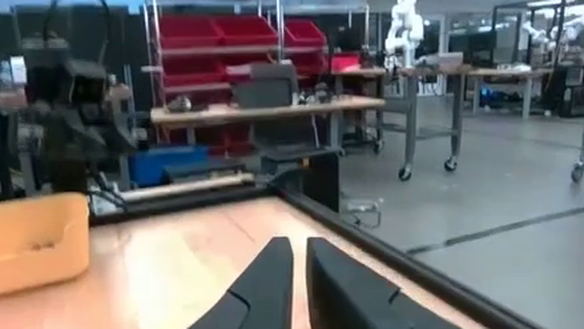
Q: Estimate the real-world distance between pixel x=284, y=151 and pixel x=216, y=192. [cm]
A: 185.7
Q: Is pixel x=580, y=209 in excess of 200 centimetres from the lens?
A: yes
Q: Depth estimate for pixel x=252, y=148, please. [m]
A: 2.904
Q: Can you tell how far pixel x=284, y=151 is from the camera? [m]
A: 2.614
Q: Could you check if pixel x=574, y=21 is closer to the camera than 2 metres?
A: no
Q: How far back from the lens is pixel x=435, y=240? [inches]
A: 89.6
